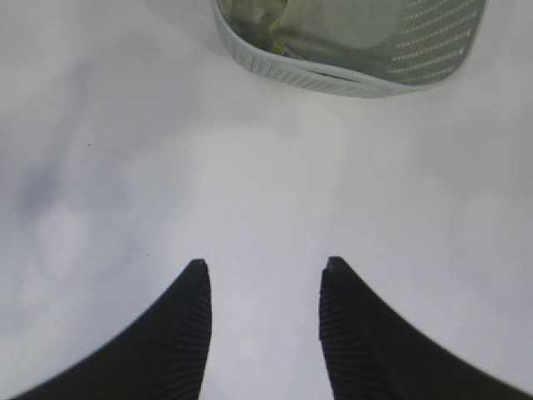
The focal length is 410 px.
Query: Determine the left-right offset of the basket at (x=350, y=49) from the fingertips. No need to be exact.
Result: About 0.07 metres to the right, I think.
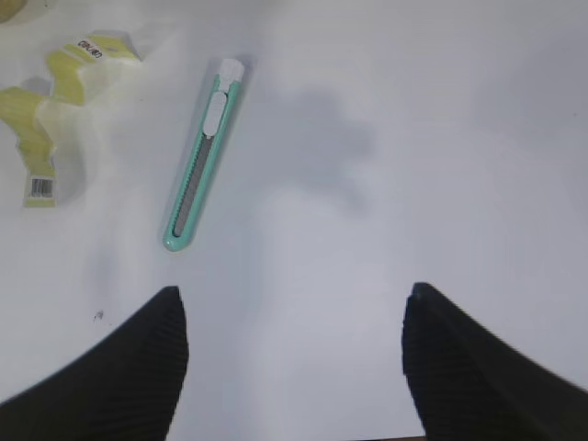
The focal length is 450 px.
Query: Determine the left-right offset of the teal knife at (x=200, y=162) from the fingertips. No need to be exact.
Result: About 0.05 metres to the left, I think.
